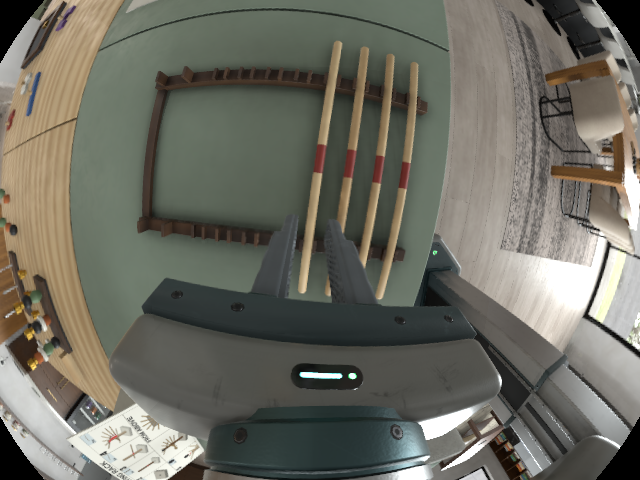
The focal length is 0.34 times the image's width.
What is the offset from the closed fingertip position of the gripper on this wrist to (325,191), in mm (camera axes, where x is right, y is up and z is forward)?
(15, 48, 53)

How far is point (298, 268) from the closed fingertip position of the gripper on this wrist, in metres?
0.09

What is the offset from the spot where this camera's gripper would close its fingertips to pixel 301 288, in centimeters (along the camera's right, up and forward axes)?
(-1.4, -7.0, 5.5)

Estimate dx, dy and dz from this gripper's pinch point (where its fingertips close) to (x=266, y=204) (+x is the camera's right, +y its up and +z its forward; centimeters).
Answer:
(-5.7, 3.3, 5.2)

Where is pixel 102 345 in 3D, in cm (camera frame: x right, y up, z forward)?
(-53.8, -26.1, 30.6)

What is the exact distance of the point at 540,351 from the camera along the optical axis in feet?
0.99

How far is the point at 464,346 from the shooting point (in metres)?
0.06

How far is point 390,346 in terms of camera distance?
0.208 feet

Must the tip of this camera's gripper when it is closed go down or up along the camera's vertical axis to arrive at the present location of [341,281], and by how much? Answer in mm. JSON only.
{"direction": "down", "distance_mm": 33}

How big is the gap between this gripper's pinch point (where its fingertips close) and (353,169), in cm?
8.5

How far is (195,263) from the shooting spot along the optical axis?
27.2 centimetres

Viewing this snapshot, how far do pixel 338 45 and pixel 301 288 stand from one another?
30.4cm

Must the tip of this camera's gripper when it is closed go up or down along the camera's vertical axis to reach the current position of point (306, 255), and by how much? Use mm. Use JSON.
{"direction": "down", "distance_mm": 28}

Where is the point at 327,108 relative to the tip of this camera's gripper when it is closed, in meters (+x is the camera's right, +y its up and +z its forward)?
(0.016, 0.134, 0.005)

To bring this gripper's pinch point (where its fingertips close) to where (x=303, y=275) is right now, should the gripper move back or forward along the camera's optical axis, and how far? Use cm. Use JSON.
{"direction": "forward", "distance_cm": 5.1}

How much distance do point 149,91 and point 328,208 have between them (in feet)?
1.07

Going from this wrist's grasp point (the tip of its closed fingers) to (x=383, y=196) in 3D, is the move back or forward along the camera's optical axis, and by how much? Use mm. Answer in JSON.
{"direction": "forward", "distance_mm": 59}

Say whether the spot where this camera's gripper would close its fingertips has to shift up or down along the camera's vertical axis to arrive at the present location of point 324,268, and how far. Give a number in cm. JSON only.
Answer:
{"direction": "down", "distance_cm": 4.8}

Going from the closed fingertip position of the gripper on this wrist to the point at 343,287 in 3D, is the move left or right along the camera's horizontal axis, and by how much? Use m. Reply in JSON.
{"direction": "right", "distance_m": 0.020}
